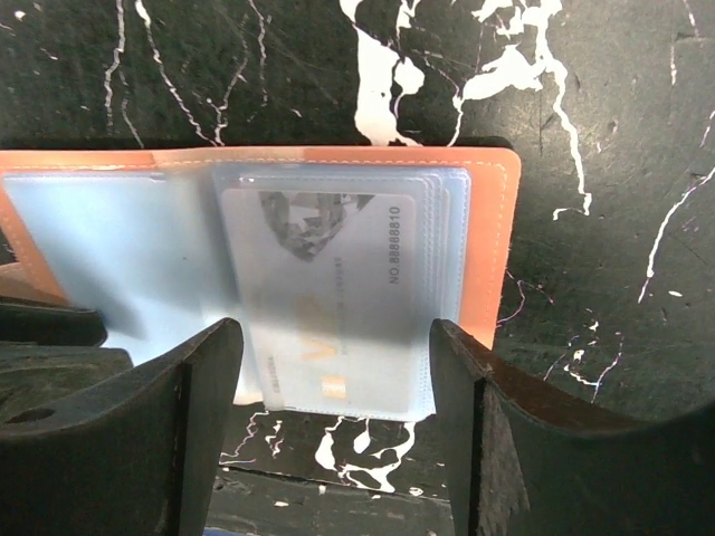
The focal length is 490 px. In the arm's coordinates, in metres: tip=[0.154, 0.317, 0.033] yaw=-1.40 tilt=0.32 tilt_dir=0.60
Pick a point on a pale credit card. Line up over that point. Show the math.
Pale credit card: at (325, 257)
Going straight down, the gripper lands at: (334, 320)
Error right in the image: about -0.002 m
Error up in the image: about 0.024 m
Image right, in the arm's axes = (cos(yaw), sin(yaw)) = (cos(-1.40), sin(-1.40)) = (0.170, -0.985)
Image up, in the arm's axes = (-sin(yaw), cos(yaw)) = (0.985, 0.170)
Move = error right * image right + error up * image up = -0.002 * (0.170, -0.985) + 0.024 * (0.985, 0.170) = (0.023, 0.006) m
Goal = tip + move = (0.154, 0.317) + (0.023, 0.006) = (0.177, 0.323) m
Length of the move = sqrt(0.023^2 + 0.006^2) = 0.024 m
Lined up to begin with (within 0.02 m)? 0.024 >= 0.02, so no
